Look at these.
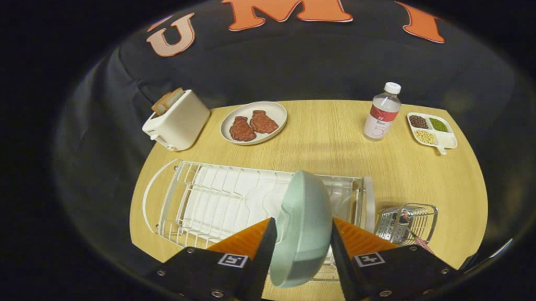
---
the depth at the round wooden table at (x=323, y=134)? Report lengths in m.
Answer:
Estimated at 0.41 m.
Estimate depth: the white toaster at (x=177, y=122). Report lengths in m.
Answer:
The white toaster at (x=177, y=122) sits about 0.45 m away.
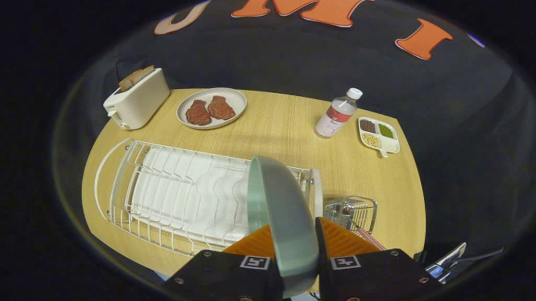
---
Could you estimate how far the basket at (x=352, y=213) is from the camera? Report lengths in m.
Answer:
The depth is 0.32 m.
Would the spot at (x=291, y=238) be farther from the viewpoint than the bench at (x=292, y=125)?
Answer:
No
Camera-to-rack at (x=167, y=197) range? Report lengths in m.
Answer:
Somewhere near 0.32 m.
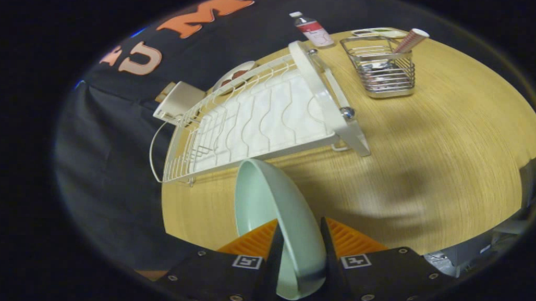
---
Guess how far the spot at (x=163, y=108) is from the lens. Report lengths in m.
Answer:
About 0.52 m.
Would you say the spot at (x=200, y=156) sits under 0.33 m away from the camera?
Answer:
No
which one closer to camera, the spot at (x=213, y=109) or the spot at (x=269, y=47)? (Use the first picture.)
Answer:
Closer: the spot at (x=269, y=47)
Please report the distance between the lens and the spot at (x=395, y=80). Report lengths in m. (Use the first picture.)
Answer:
Close to 0.38 m.
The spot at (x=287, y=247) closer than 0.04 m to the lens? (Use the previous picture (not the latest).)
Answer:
No
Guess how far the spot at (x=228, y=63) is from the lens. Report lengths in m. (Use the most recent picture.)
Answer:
Looks like 0.64 m.
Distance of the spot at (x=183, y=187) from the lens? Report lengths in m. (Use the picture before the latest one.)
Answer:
The spot at (x=183, y=187) sits about 0.34 m away.
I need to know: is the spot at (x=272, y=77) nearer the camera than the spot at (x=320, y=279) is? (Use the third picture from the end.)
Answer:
No
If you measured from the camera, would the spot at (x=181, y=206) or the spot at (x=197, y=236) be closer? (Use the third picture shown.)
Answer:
The nearer one is the spot at (x=197, y=236).
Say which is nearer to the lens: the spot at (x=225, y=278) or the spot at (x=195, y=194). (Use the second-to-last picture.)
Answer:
The closer one is the spot at (x=225, y=278).
